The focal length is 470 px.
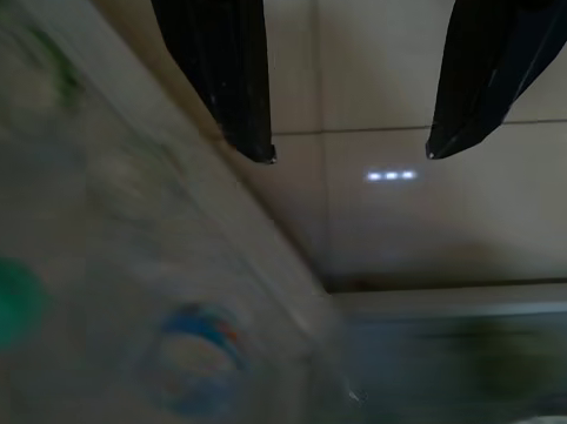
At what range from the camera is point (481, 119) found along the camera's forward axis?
8.4cm

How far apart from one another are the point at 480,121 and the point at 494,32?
0.02 meters

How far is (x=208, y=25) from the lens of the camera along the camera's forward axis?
0.233ft

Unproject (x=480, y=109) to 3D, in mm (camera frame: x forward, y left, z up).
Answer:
(81, -35, 18)

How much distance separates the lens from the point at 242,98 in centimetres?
8.4

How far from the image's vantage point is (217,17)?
0.229 feet

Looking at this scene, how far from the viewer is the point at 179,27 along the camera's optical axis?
73 mm

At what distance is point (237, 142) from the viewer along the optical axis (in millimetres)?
100

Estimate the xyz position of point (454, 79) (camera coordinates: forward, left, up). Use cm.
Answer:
(9.0, -3.4, 2.6)

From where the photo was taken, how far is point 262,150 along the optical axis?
0.341 ft

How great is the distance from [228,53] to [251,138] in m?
0.02

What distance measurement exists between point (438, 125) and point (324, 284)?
487mm

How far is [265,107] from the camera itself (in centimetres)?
10.4

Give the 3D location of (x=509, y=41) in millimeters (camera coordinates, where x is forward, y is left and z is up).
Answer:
(69, -35, 26)

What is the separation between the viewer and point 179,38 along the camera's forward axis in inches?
2.96
